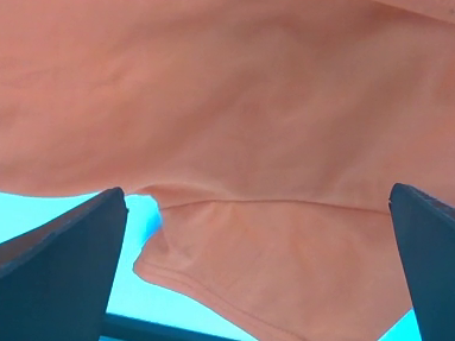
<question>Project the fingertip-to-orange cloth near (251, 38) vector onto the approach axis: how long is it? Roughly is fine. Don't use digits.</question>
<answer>eleven centimetres</answer>
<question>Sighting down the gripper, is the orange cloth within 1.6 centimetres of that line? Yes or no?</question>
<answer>no</answer>
